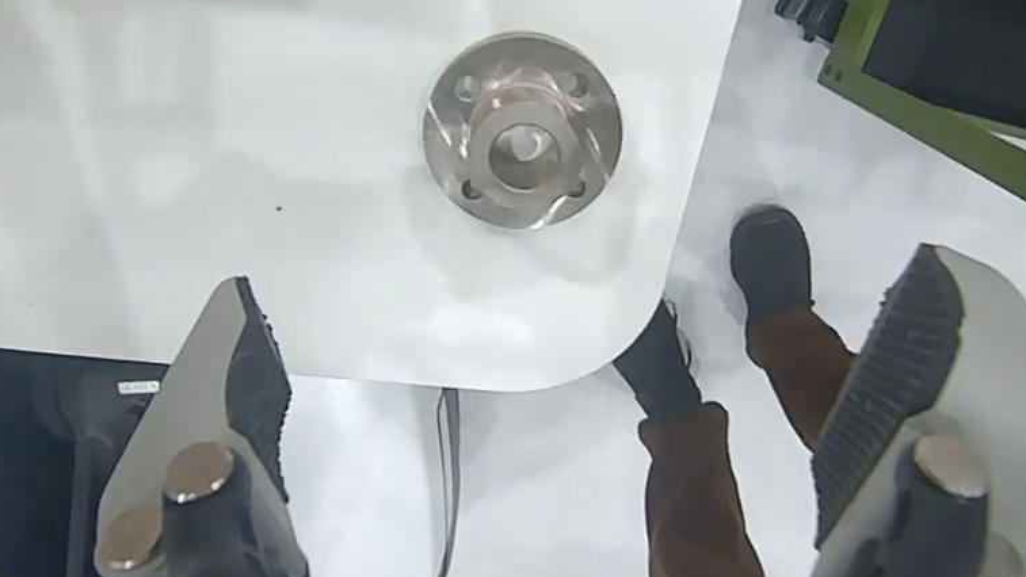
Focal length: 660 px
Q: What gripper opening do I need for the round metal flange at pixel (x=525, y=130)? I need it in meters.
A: roughly 0.055 meters
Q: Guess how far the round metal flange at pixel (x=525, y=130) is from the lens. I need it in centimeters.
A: 18.6 centimeters or so.
